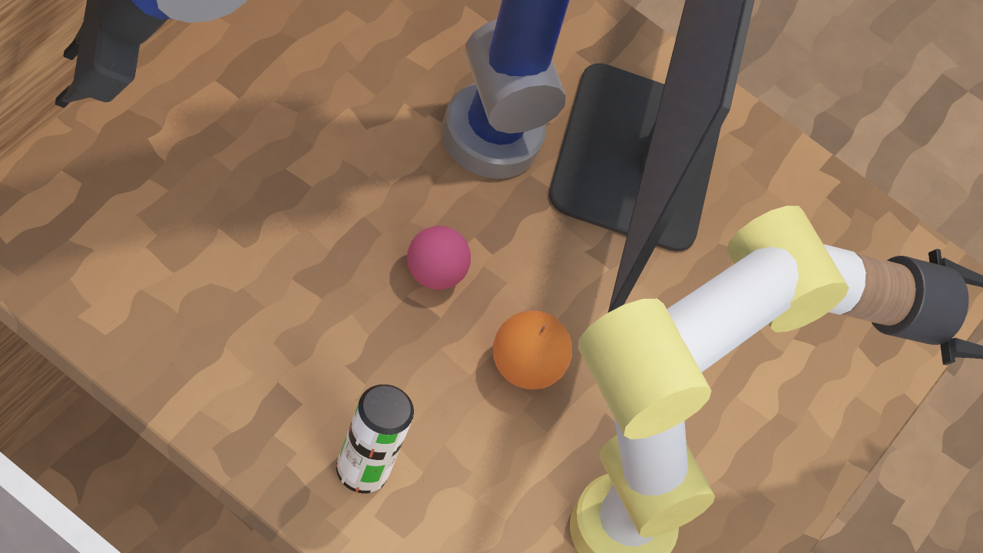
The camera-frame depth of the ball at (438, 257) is 2.12 m.
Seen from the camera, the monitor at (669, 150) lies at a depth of 2.02 m.
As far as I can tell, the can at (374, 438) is 1.93 m from the camera.
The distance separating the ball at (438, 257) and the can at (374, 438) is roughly 0.26 m.
